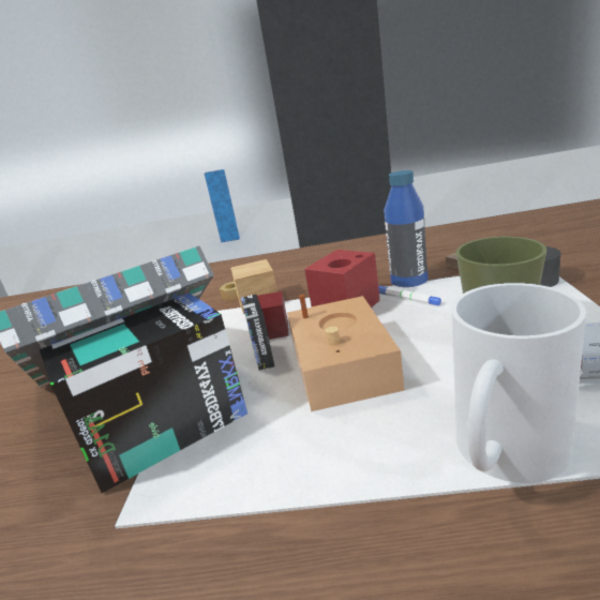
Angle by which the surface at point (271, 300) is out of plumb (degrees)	90
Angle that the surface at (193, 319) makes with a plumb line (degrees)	88
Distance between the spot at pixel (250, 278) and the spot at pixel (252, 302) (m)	0.127
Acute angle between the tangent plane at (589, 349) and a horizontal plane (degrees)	58
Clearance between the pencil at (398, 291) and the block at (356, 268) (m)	0.014
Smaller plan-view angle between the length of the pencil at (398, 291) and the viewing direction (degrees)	41
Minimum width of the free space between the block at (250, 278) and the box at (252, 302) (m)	0.103
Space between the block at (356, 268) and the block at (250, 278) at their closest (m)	0.067
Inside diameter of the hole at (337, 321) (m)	0.040
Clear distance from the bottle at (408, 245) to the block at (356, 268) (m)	0.046
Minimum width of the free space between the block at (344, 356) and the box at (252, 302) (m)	0.025
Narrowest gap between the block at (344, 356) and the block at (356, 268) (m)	0.020
